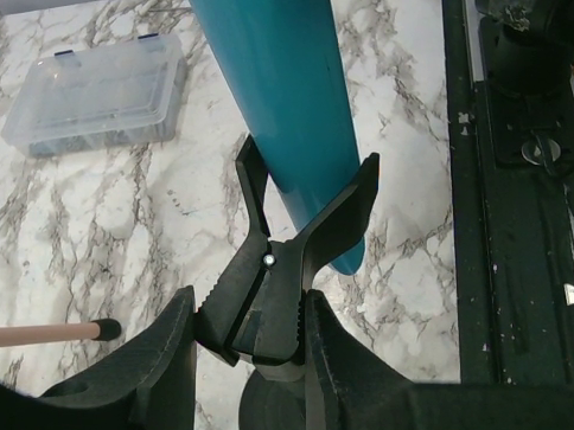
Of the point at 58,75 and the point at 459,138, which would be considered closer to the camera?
the point at 459,138

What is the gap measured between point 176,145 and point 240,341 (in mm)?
420

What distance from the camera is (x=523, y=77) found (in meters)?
0.42

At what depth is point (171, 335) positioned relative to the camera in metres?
0.10

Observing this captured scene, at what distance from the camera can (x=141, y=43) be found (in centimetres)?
56.3

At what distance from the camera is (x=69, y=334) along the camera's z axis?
353mm

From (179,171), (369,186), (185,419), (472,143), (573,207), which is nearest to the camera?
(185,419)

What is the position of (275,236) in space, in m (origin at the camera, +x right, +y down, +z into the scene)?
(-0.011, 0.020, 0.424)

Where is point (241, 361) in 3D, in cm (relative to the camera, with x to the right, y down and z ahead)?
(-3.7, 11.8, 36.5)

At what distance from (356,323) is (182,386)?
10.74 inches

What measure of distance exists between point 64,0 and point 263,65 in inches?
32.31

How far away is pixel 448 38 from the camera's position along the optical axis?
517 millimetres

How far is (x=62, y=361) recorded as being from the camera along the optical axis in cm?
39.9

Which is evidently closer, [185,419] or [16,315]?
[185,419]

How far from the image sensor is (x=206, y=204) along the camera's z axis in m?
0.46

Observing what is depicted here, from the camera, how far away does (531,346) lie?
0.33 metres

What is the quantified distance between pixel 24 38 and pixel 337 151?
754mm

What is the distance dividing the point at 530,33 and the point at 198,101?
0.34 m

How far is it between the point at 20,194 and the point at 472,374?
0.50 meters

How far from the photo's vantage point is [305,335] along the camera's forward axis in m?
0.13

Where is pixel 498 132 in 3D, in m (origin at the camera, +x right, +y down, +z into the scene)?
(0.190, -0.074, 0.425)

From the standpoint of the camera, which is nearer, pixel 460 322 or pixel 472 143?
pixel 460 322

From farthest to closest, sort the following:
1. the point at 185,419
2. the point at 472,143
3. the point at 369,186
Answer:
the point at 472,143
the point at 369,186
the point at 185,419
